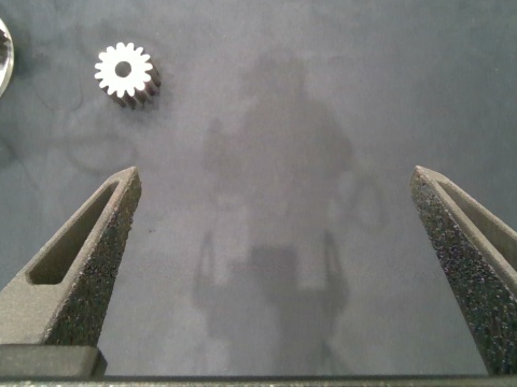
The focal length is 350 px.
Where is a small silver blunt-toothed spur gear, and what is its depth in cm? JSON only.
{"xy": [126, 75], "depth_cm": 30.9}
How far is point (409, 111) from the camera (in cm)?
31.9
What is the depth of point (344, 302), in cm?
30.0
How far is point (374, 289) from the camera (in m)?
0.301
